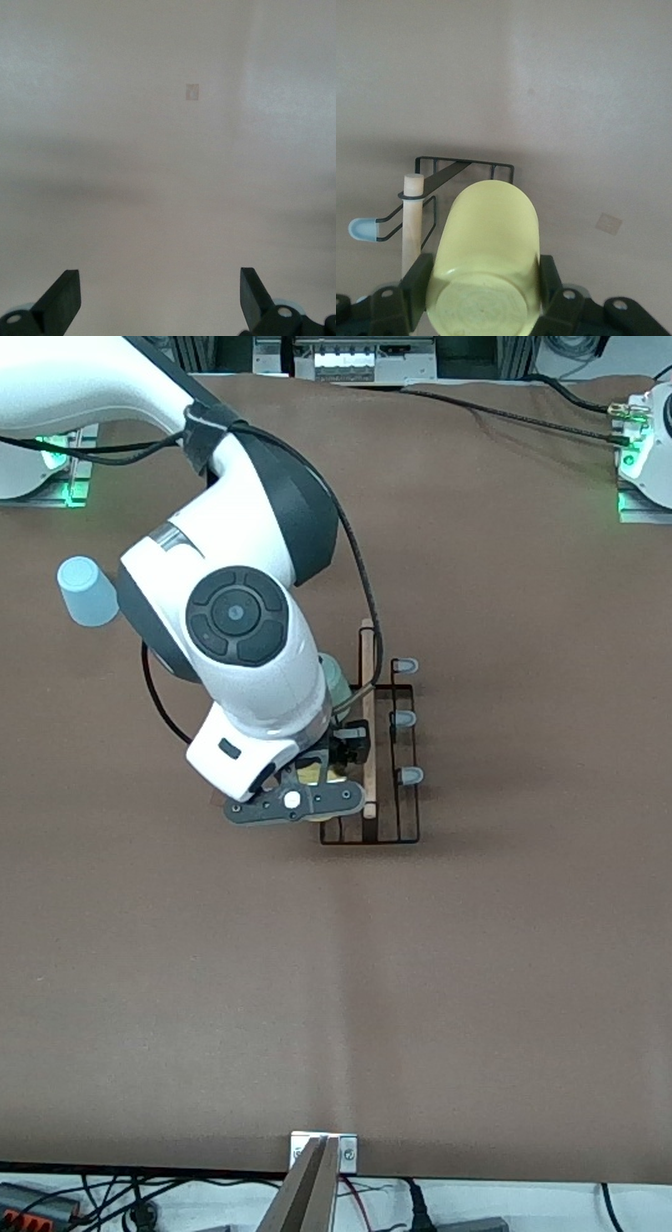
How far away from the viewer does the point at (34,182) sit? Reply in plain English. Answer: The point at (34,182) has a depth from the camera of 55.3 cm.
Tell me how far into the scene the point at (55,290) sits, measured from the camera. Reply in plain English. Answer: The z-distance from the camera to the point at (55,290) is 12.7 cm.
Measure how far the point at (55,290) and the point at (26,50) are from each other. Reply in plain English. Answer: The distance separating the point at (55,290) and the point at (26,50) is roughly 51.0 cm.
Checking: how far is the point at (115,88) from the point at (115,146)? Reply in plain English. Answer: In the real scene, the point at (115,88) and the point at (115,146) are separated by 11.1 cm, point to point.
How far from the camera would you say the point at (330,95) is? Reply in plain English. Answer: From the viewpoint of this photo, the point at (330,95) is 50.1 cm away.
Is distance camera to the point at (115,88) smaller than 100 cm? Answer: Yep.
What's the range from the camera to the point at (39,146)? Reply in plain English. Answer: The estimated depth of the point at (39,146) from the camera is 53.8 cm.
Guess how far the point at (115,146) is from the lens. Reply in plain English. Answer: Measured from the camera, the point at (115,146) is 53.4 cm away.
